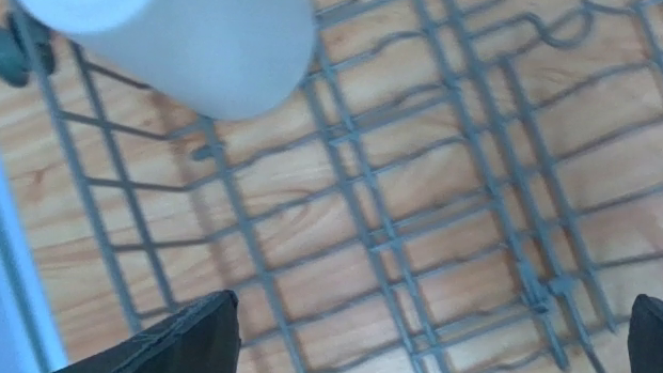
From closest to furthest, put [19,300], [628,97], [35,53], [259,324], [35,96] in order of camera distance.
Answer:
[35,53] < [628,97] < [259,324] < [35,96] < [19,300]

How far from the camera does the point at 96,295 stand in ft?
1.294

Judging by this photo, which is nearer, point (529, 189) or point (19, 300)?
point (529, 189)

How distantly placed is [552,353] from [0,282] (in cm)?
32.5

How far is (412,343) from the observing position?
1.157 feet

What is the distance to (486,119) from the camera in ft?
1.146

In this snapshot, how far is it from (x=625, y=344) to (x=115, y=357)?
29.4 cm

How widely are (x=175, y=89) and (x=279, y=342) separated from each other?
0.141 m

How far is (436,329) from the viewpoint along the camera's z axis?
1.150 ft

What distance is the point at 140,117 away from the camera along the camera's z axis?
1.278 ft

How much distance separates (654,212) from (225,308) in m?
0.262

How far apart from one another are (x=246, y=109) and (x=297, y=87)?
0.034 meters

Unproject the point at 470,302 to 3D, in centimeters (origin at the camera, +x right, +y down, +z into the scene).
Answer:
(7.2, 6.0, 34.8)

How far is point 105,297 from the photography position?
0.393 metres

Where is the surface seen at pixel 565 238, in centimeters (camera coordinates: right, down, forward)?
(11.9, 2.6, 33.9)

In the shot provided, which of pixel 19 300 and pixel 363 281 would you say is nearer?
pixel 363 281

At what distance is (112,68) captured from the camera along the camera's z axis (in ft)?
1.278

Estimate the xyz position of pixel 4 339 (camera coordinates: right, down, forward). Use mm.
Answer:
(-193, 92, 443)

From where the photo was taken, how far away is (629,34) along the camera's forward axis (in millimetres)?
336

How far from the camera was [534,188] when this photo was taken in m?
0.343

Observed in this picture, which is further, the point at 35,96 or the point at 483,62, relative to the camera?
the point at 35,96

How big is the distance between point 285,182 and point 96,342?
0.137 m

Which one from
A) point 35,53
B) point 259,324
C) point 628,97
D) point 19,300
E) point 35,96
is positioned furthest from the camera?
point 19,300
